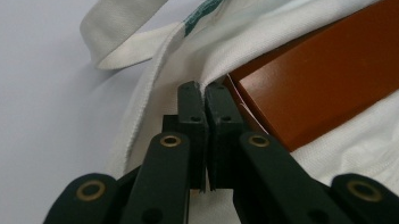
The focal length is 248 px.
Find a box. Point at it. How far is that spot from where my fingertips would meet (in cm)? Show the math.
Where the fingertips would meet: at (196, 104), depth ≈ 11.4 cm
Box: at (333, 78), depth ≈ 10.8 cm
Forward = object depth - fingertip depth = 10.8 - 11.4 = -0.6 cm
Right of the fingertips ≈ 6.0 cm
Down from the fingertips ≈ -1.2 cm
Total distance = sqrt(forward^2 + right^2 + down^2) = sqrt((-0.6)^2 + 6.0^2 + (-1.2)^2) = 6.1 cm
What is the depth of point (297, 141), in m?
0.093
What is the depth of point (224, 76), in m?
0.108
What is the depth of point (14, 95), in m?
0.159
